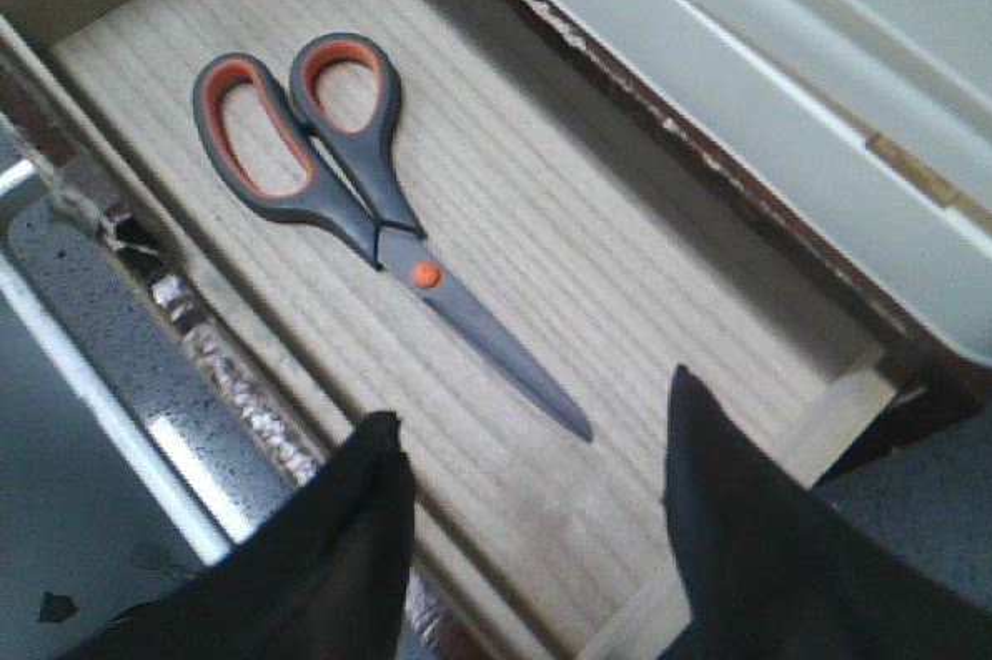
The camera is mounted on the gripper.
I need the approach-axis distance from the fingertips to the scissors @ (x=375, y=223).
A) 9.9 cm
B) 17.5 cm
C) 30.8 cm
B
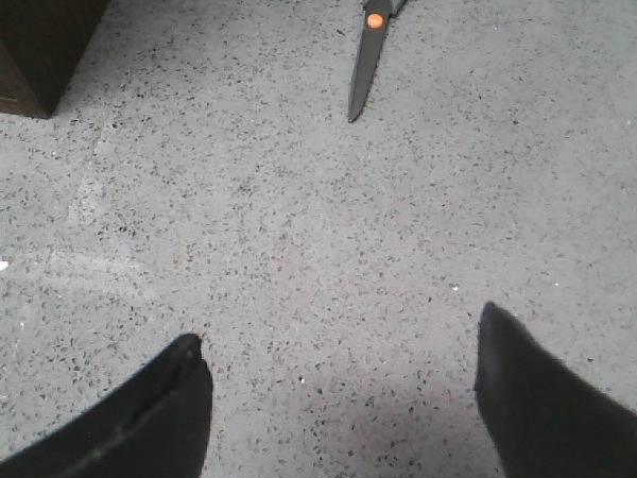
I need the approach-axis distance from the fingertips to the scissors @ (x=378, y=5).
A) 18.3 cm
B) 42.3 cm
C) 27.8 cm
C
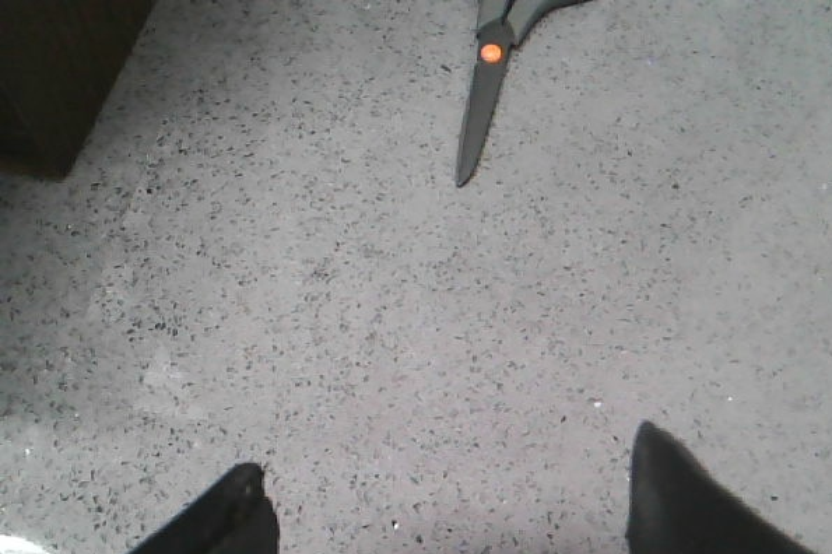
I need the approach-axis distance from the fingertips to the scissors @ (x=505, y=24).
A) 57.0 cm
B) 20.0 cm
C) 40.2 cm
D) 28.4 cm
D
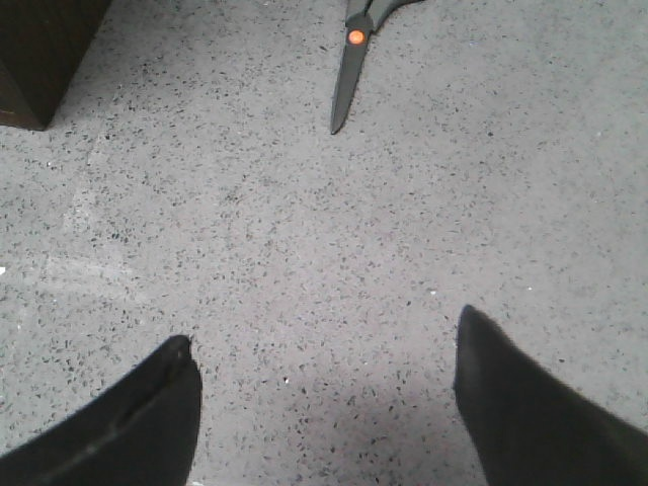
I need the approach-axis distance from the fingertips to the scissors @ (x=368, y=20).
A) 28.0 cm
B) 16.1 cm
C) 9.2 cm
A
